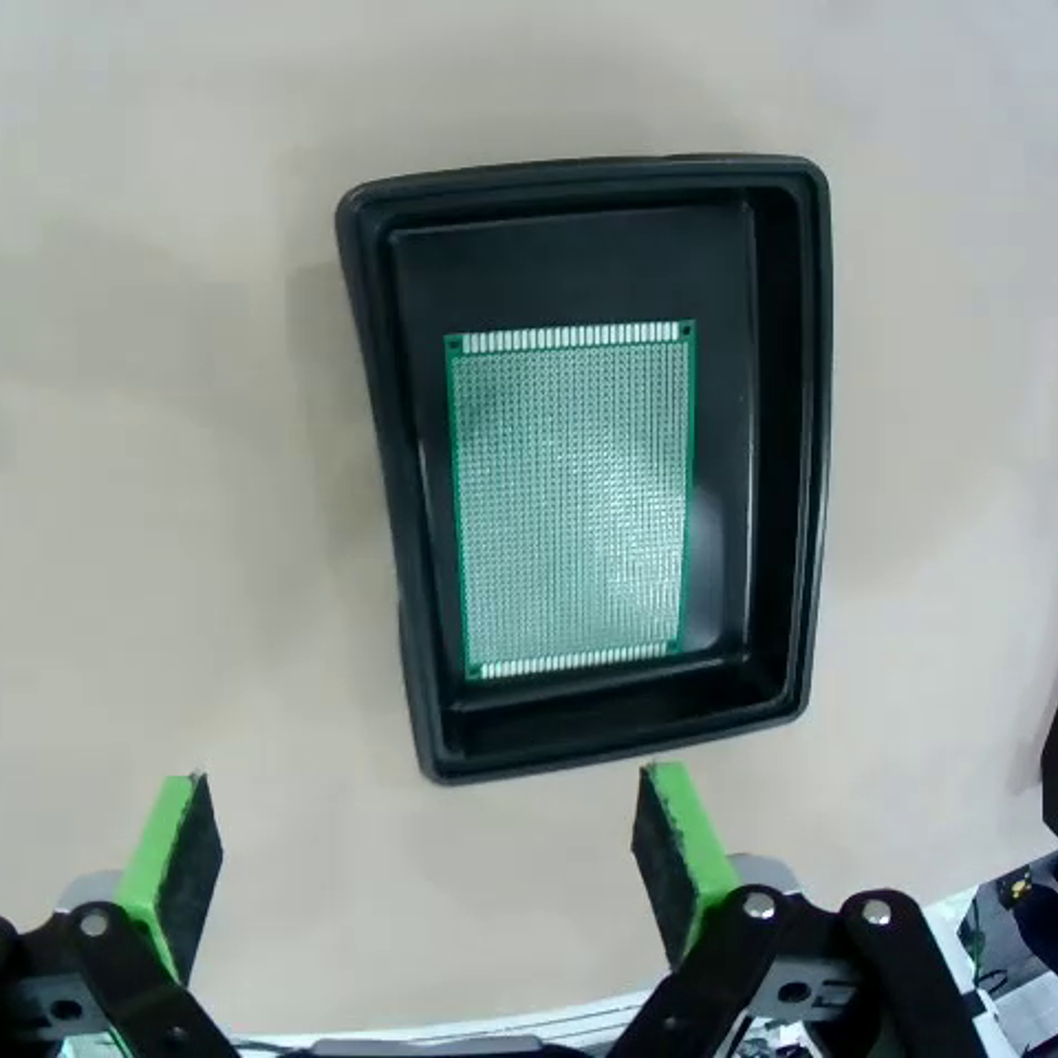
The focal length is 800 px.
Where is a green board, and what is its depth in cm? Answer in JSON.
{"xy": [569, 417], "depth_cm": 24.5}
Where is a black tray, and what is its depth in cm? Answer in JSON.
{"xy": [713, 241], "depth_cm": 22.5}
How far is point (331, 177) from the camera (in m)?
0.214
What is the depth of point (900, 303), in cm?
23.8
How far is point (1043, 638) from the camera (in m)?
0.303
